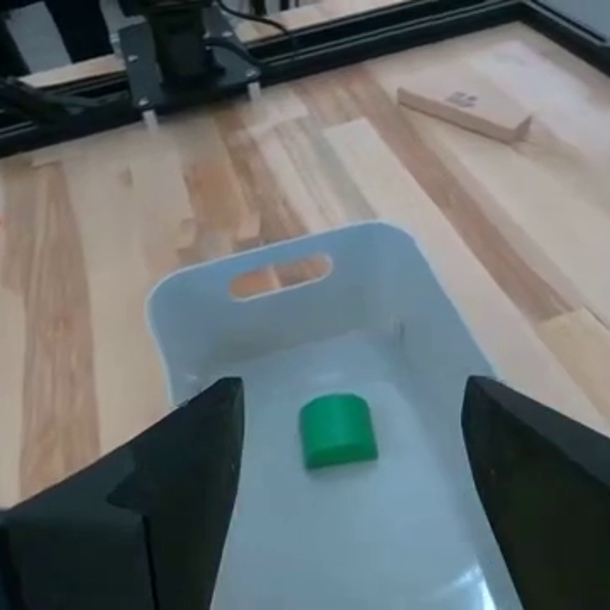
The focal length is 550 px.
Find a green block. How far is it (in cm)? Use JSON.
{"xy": [338, 429], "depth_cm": 27.3}
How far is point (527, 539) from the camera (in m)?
0.080
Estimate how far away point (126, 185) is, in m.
0.477
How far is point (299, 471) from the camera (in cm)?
28.2
